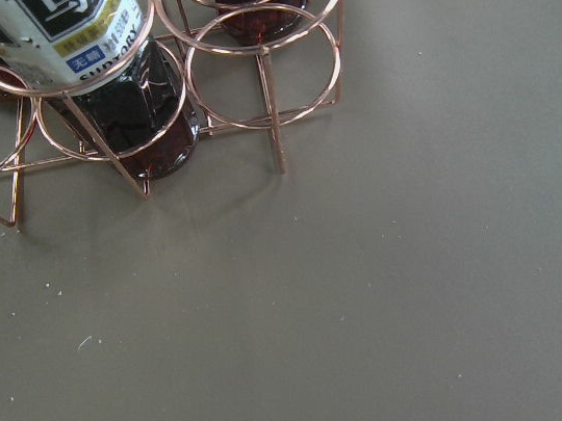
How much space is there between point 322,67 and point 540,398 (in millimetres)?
242

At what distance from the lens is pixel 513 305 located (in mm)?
270

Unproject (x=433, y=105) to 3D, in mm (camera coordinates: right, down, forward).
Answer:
(101, -70, 324)

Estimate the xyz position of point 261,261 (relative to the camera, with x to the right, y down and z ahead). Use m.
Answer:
(-0.012, 0.031, 0.290)

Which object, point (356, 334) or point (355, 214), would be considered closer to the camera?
point (356, 334)

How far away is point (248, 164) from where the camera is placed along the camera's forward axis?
0.32 m

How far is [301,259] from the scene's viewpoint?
28.9cm

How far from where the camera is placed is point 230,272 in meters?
0.29

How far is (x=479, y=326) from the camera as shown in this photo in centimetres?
26.7

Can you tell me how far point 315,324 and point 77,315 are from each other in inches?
5.56

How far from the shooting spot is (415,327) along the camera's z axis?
0.27 m

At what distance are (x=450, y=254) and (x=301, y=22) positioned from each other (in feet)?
0.65

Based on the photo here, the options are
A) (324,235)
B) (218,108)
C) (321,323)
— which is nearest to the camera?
(321,323)

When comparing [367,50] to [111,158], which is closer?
[111,158]

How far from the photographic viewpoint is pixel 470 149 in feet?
1.01

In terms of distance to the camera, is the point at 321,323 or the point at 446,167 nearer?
the point at 321,323

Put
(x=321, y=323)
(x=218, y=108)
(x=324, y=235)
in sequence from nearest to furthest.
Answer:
(x=321, y=323) < (x=324, y=235) < (x=218, y=108)

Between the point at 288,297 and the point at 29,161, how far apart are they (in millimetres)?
201

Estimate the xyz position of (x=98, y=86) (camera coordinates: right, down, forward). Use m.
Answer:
(-0.082, -0.056, 0.215)

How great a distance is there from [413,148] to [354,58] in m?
0.08

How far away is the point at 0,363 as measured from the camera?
0.28m

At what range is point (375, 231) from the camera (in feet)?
0.96

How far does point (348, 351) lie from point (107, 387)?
13.5 centimetres
